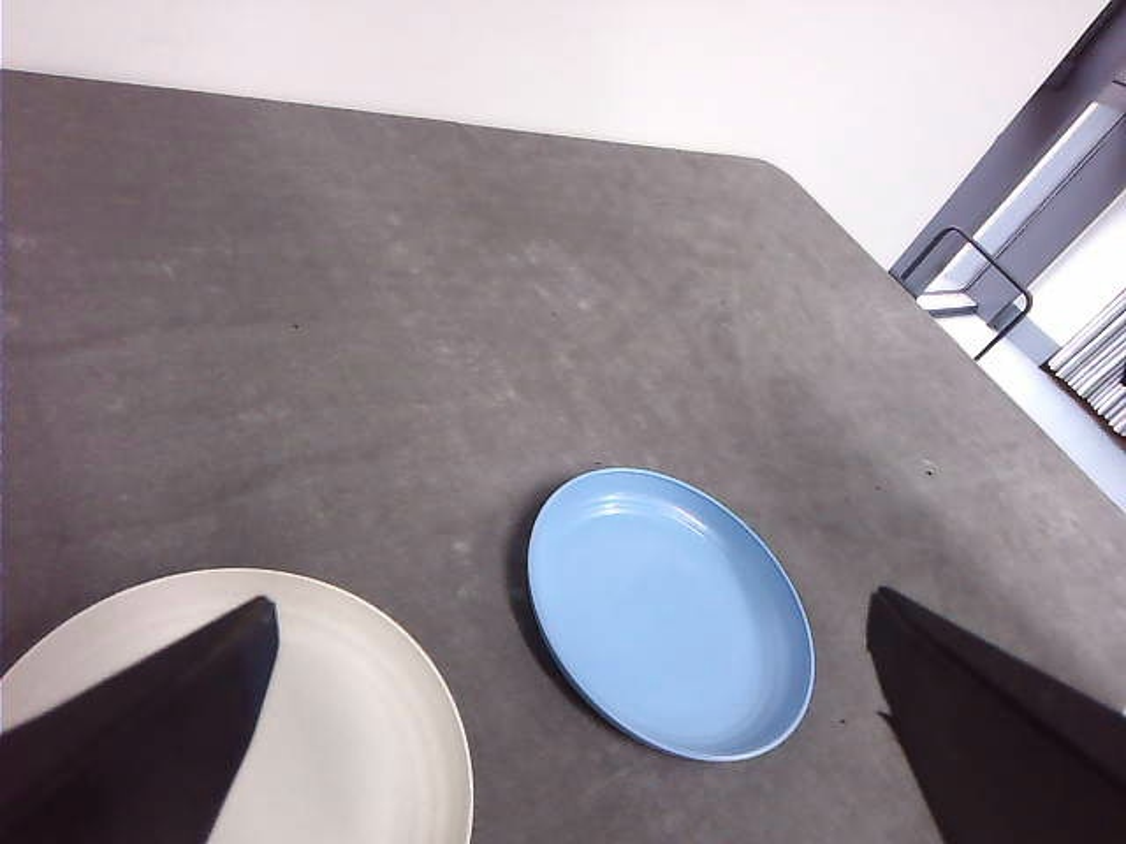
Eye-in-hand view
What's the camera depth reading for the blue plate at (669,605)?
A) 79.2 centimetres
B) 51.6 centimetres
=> B)
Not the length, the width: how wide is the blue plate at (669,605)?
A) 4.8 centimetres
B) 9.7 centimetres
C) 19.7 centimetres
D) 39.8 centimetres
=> C)
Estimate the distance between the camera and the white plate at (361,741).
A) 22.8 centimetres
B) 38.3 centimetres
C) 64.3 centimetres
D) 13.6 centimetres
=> B)
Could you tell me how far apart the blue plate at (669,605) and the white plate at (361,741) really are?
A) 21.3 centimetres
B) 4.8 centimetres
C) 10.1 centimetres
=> A)
